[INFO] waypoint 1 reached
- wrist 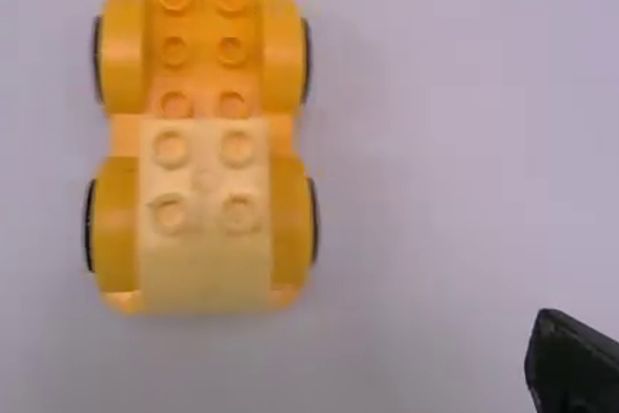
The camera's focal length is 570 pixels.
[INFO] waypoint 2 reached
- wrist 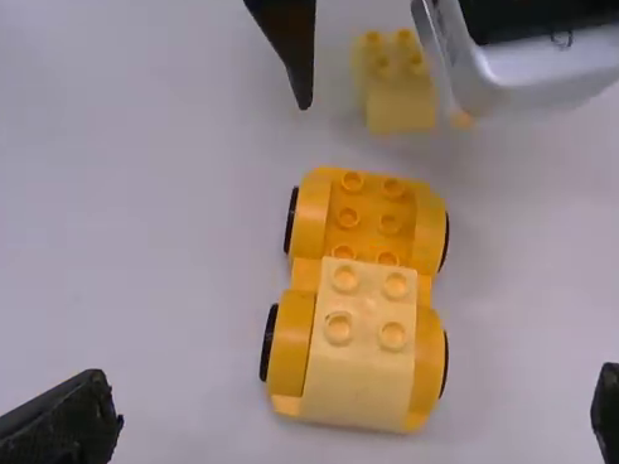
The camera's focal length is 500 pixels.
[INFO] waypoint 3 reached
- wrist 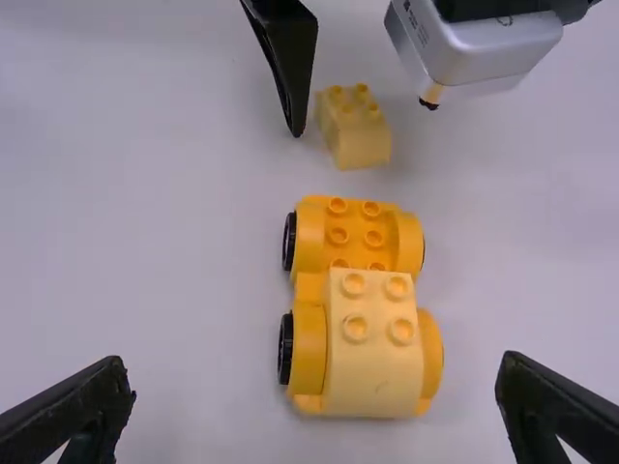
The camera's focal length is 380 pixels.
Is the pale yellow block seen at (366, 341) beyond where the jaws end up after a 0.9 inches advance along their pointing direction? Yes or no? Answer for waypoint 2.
yes

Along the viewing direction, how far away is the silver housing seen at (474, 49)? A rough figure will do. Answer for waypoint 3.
It's roughly 4 inches from the lens.

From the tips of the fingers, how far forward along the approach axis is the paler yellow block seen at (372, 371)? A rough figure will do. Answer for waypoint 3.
The paler yellow block seen at (372, 371): 1 inch.

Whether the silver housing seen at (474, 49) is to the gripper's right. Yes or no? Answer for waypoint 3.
yes

